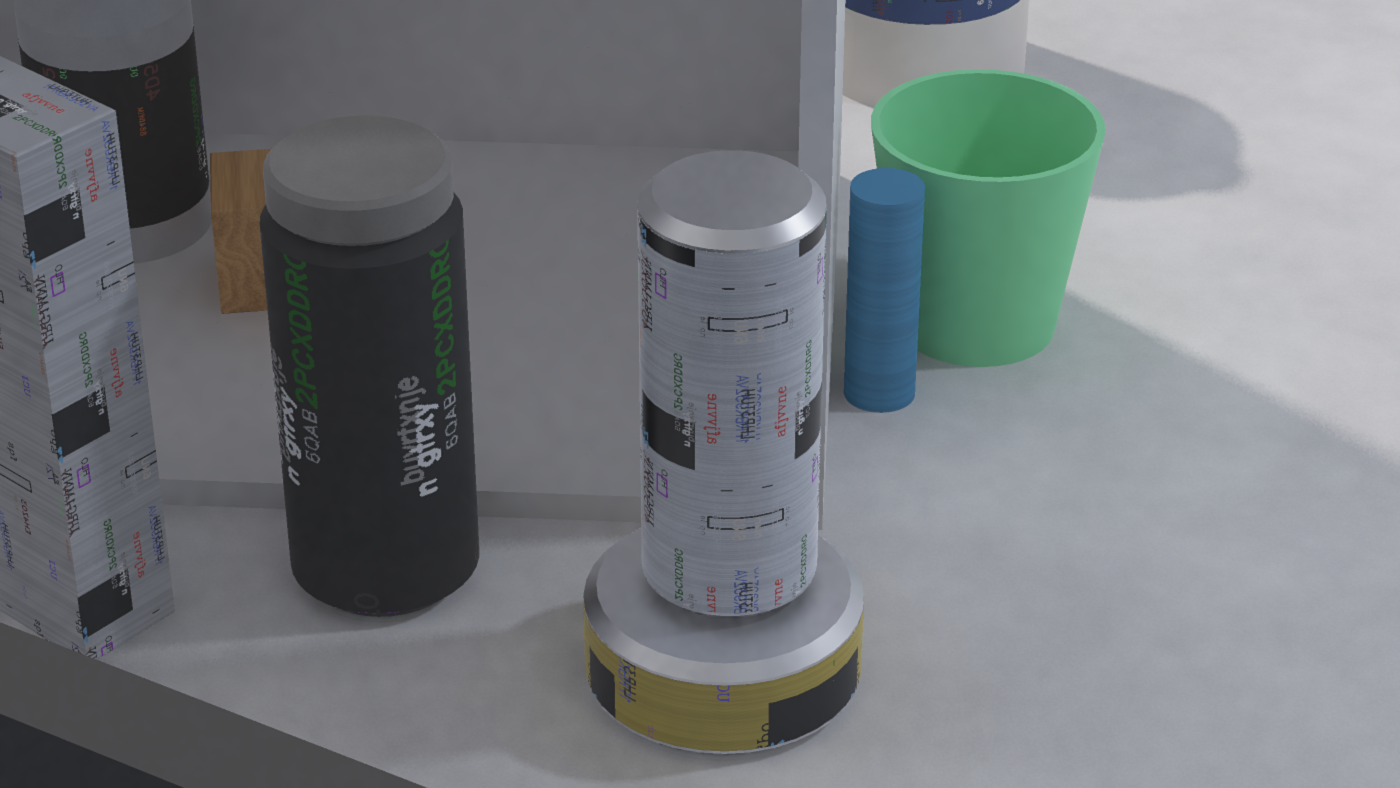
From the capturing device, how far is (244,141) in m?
1.208

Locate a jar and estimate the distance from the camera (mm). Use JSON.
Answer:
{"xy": [371, 363], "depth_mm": 911}

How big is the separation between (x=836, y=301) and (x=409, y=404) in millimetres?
250

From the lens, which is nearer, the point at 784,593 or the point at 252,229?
the point at 784,593

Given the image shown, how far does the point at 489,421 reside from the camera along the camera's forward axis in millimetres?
1044

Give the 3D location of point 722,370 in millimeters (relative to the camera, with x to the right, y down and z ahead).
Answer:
(6, -7, 860)

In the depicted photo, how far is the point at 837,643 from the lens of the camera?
2.982ft

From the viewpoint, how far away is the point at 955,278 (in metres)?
1.067

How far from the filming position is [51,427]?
0.901 m

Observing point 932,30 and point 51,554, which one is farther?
point 932,30

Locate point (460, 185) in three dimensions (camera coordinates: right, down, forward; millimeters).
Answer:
(-92, -80, 1179)

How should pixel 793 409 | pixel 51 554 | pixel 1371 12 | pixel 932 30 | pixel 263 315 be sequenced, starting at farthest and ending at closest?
1. pixel 1371 12
2. pixel 932 30
3. pixel 263 315
4. pixel 51 554
5. pixel 793 409

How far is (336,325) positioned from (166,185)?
9.43 inches

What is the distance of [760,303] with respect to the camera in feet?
2.785

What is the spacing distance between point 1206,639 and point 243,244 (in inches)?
14.47

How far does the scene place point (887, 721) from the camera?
92.8 cm

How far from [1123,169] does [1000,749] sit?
36.1 centimetres

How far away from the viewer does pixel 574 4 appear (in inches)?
46.15
